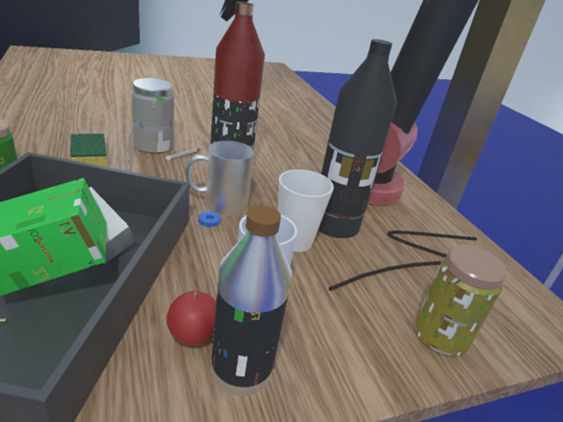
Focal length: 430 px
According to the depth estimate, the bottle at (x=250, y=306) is 385 millimeters from the camera.
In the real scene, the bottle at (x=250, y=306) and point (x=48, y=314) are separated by 276 millimeters, point to point.
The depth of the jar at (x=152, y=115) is 842 millimeters.
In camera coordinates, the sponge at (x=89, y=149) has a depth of 799 millimeters.
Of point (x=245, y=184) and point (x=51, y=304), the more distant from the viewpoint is point (x=245, y=184).
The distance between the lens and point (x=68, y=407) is 389 millimeters.
